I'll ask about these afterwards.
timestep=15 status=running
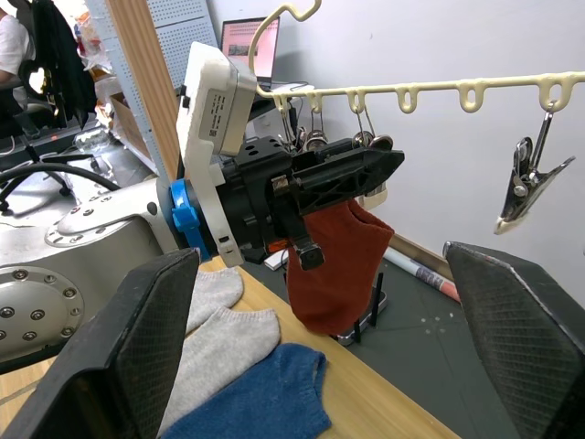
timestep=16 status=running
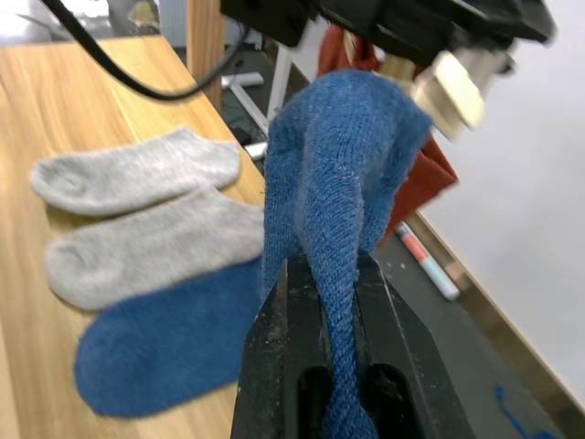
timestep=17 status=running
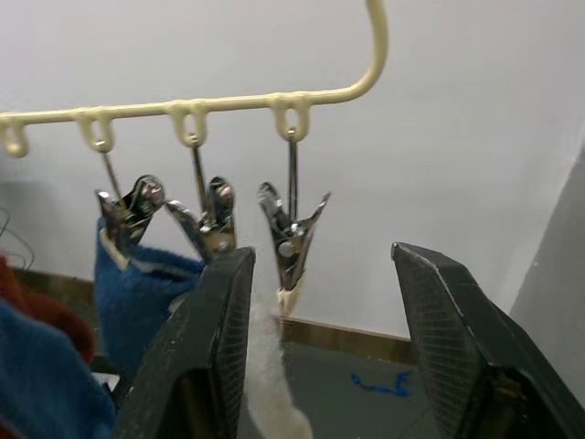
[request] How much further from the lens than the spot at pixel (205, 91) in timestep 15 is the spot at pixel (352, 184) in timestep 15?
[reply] 5.3 centimetres
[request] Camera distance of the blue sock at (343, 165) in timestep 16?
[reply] 8.5 centimetres
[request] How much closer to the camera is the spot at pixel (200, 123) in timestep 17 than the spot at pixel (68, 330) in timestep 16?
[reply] 5.0 centimetres
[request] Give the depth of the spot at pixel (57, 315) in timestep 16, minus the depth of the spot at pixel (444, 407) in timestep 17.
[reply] 18.6 centimetres
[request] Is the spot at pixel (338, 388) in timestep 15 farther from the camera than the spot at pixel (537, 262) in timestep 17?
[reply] No
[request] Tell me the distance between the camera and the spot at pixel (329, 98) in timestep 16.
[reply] 9.4 centimetres
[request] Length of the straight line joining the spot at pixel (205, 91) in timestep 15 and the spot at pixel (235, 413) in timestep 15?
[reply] 28.3 centimetres
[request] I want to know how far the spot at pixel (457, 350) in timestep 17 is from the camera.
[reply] 6.7 centimetres
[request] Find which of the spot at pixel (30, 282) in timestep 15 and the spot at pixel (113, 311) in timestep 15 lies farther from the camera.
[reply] The spot at pixel (30, 282) in timestep 15
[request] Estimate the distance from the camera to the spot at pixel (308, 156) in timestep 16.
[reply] 9.1 centimetres
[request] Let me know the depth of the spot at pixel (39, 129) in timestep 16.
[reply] 36.8 centimetres
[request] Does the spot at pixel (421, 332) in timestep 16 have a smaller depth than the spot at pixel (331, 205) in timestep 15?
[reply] Yes
